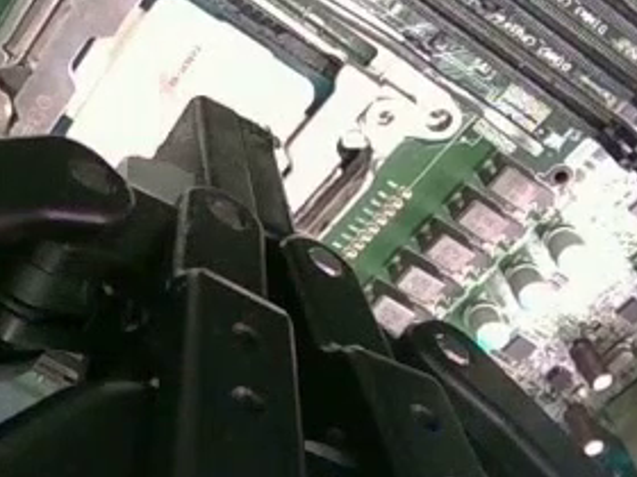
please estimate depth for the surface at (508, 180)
about 0.207m
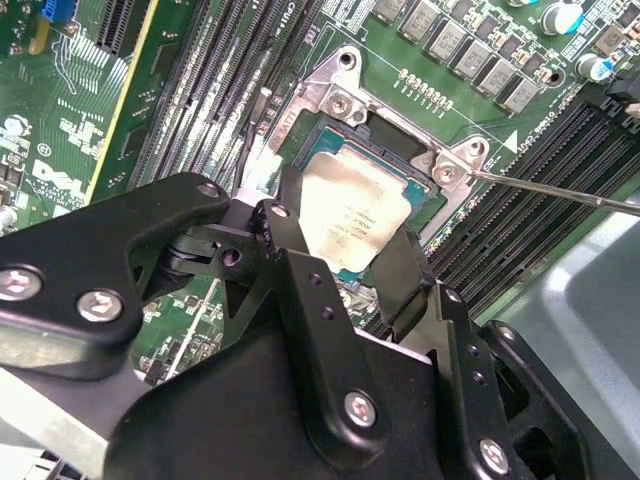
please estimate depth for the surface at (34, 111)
about 0.146m
